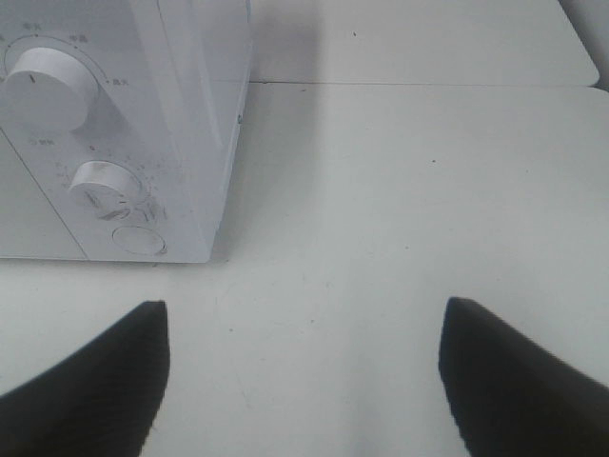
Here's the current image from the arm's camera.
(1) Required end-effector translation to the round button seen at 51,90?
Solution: 11.2 centimetres to the left, 4.5 centimetres up and 12.4 centimetres forward, gripper frame.
